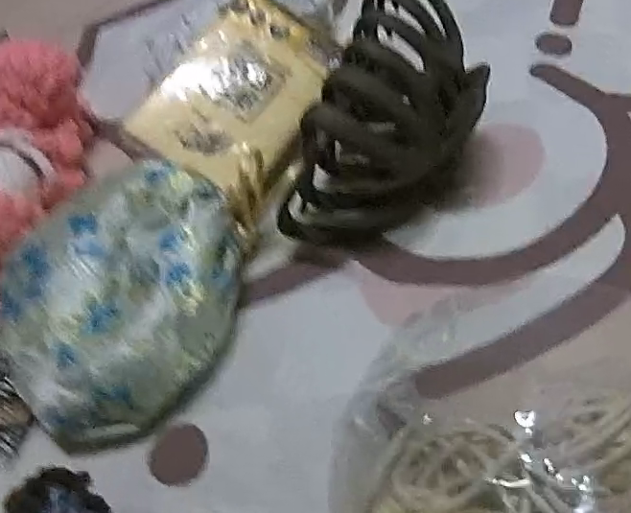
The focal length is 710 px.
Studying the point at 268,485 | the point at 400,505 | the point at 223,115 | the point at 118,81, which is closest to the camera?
the point at 400,505

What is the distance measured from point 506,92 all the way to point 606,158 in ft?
0.163

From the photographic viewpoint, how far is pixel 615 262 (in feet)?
0.684

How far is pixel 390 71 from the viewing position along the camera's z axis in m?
0.211

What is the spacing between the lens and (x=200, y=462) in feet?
0.693

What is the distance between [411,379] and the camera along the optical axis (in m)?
0.203

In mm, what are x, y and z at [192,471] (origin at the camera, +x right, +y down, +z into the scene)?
(-39, 64, 210)

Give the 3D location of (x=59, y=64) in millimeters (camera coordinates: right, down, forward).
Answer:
(-111, -84, 286)

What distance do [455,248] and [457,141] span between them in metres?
0.035

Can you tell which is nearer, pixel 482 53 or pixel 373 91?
pixel 373 91

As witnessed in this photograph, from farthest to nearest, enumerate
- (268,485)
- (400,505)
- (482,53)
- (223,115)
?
(482,53)
(223,115)
(268,485)
(400,505)

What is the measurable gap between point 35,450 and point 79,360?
0.161 ft

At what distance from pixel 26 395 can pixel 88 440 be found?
0.085 ft

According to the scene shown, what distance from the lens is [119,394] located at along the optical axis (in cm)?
21.0

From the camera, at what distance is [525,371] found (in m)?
0.196

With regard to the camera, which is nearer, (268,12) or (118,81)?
(268,12)

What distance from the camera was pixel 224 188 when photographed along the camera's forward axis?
0.783 ft

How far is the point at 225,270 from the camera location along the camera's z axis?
22.2cm

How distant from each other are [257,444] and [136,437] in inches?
1.72

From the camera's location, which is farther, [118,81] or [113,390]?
[118,81]

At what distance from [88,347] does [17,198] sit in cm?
9.2

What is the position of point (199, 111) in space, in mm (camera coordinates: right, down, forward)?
(-42, -52, 249)

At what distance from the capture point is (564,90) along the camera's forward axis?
256mm
